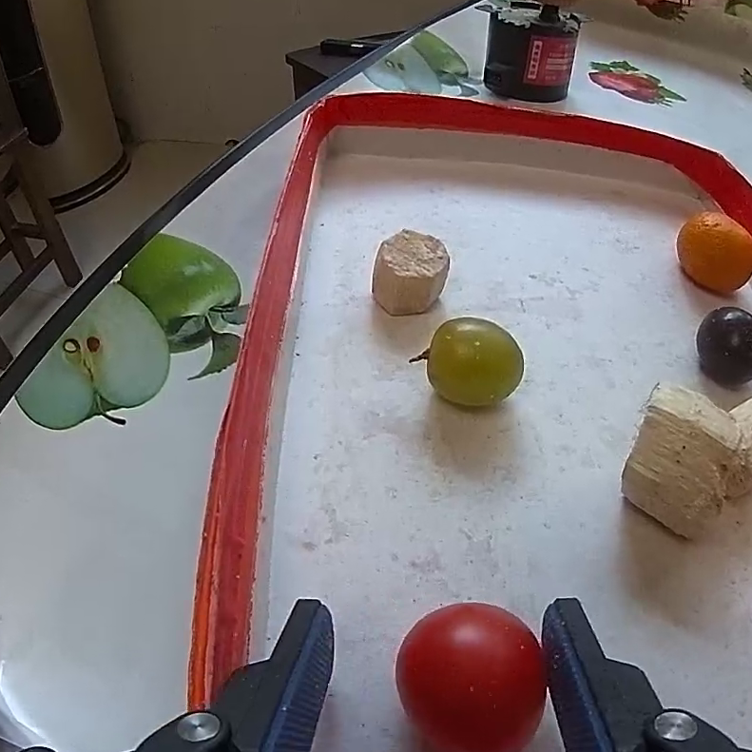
Query: In the picture, if the green grape seen at <472, 356> slid a little to the right, would the sideways gap between the green grape seen at <472, 356> and the green fruit seen at <108, 360> widen?
Result: yes
Query: If a tool must reach the green grape seen at <472, 356> from the side facing the green fruit seen at <108, 360>, is that right or left, from the camera's view?
Result: left
